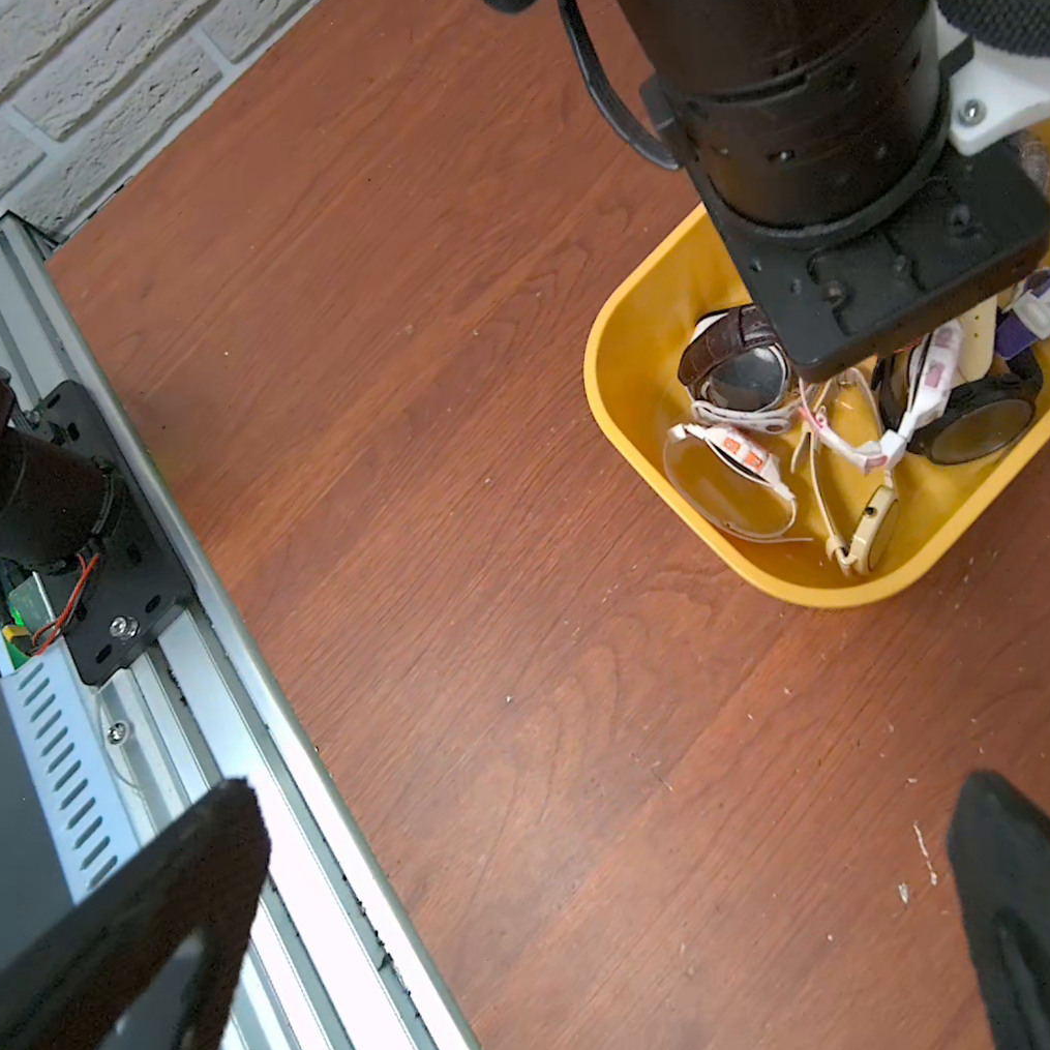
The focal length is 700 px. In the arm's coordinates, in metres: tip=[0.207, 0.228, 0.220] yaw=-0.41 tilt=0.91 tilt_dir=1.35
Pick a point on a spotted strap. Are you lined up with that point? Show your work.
Spotted strap: at (935, 359)
Spot straight below the gripper: (744, 781)
Gap right in the picture ≈ 0.088 m
Gap up in the picture ≈ 0.142 m
Picture right, in the arm's axes = (cos(yaw), sin(yaw)) = (cos(-0.41), sin(-0.41)) = (0.917, -0.399)
Picture up, in the arm's axes = (-sin(yaw), cos(yaw)) = (0.399, 0.917)
Move = gap right × picture right + gap up × picture up = 0.088 × (0.917, -0.399) + 0.142 × (0.399, 0.917) = (0.137, 0.095) m
Goal = tip + move = (0.207, 0.228) + (0.137, 0.095) = (0.344, 0.323) m
Length of the move = √(0.137² + 0.095²) = 0.167 m
Lined up (within 0.02 m)? 0.167 ≥ 0.02, so no
